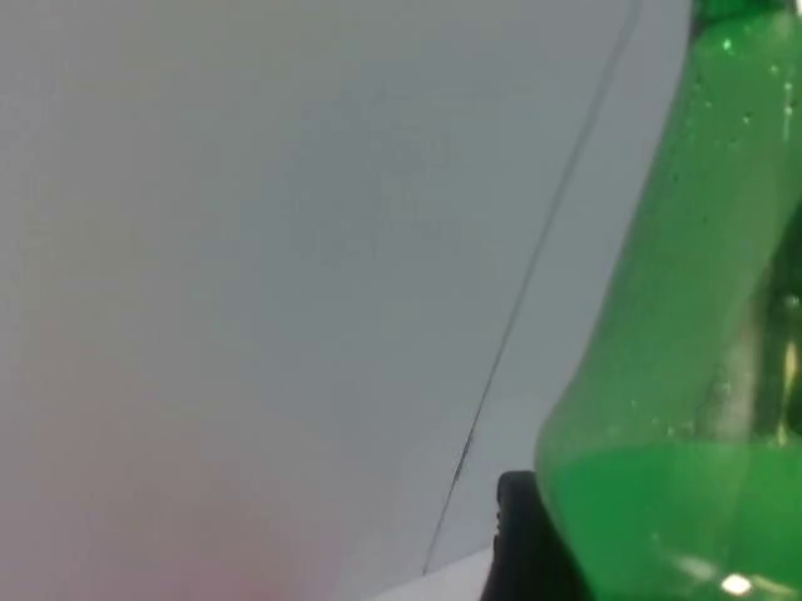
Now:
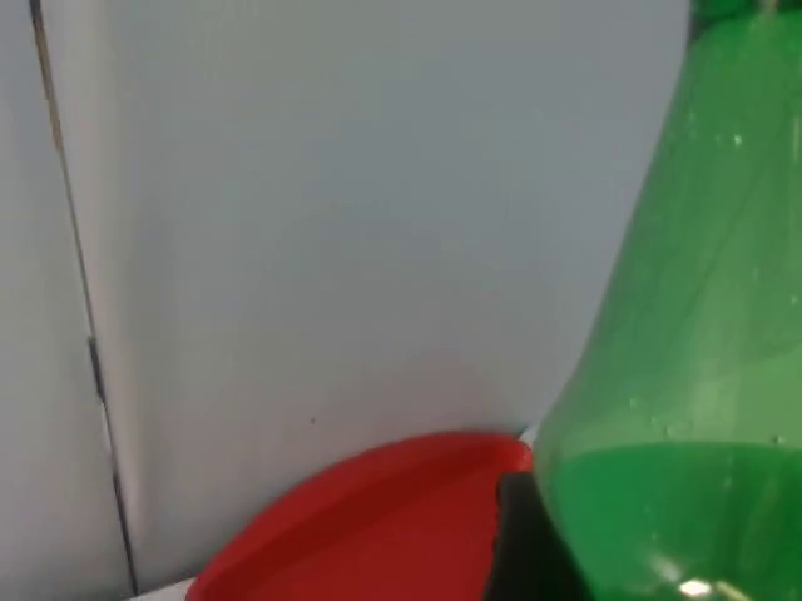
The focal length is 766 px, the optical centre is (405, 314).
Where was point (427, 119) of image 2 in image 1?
[204, 303]
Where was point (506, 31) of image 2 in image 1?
[274, 230]
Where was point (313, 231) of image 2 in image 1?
[84, 410]
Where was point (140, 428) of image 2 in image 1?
out of view
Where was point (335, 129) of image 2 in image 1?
[110, 310]
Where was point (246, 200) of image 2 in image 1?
[11, 379]
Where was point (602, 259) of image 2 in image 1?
[376, 439]
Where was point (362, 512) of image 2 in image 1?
out of view
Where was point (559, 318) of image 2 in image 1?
[341, 500]
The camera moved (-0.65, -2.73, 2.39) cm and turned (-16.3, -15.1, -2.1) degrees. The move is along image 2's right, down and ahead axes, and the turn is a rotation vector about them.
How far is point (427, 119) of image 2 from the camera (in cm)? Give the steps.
In image 1: (204, 303)
Lens distortion: small
With the camera's turn undone = (204, 303) rotated by (16.3, 15.1, 2.1) degrees = (412, 77)
Parallax in y = 77 - 119 = -42 px
Pixels from centre = 77 - 314 = -237 px
Depth = (focal length * move down - pixels from centre * move ahead) / parallax = (766 * (-2.73) - (-237) * 2.39) / (-42) = (-2091.18 - (-566.43)) / (-42) = -1524.75 / (-42) = 36.3 cm
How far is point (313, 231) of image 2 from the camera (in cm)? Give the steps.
In image 1: (84, 410)
Lens distortion: small
With the camera's turn undone = (84, 410) rotated by (16.3, 15.1, 2.1) degrees = (303, 183)
Parallax in y = 183 - 231 = -48 px
Pixels from centre = 183 - 314 = -131 px
Depth = (focal length * move down - pixels from centre * move ahead) / parallax = (766 * (-2.73) - (-131) * 2.39) / (-48) = (-2091.18 - (-313.09)) / (-48) = -1778.09 / (-48) = 37.0 cm
